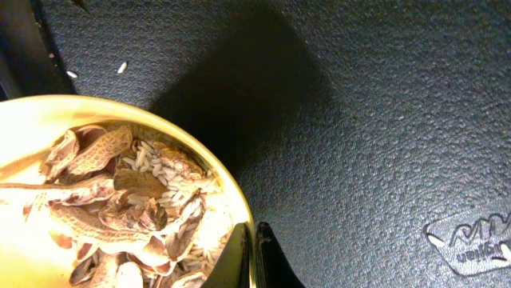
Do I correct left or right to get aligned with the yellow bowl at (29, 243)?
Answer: Left
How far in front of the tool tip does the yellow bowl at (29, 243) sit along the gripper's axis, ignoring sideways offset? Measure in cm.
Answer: 1.0 cm
